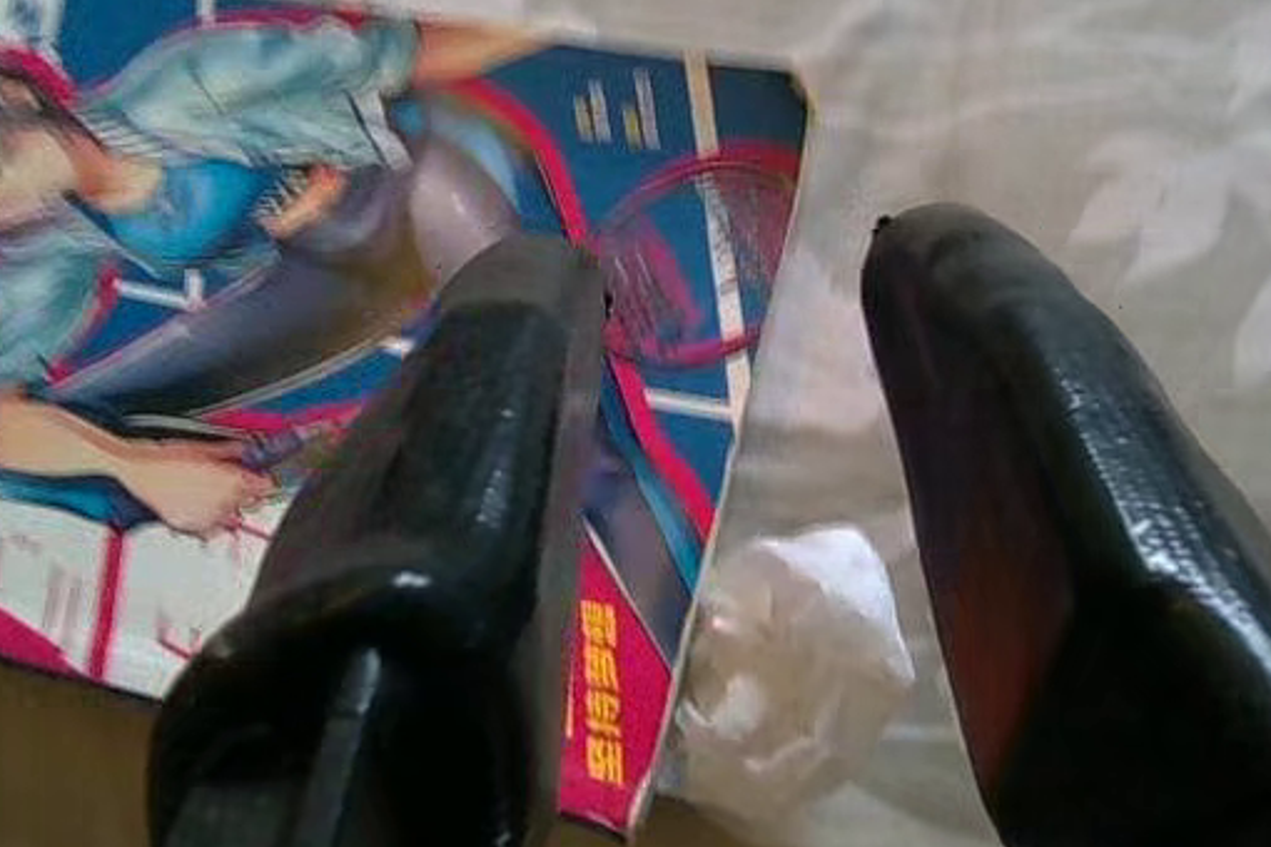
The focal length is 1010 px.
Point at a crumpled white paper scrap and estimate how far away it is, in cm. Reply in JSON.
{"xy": [788, 668], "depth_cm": 16.5}
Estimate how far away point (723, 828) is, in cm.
17.3
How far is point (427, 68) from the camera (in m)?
0.211
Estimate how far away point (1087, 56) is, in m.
0.228
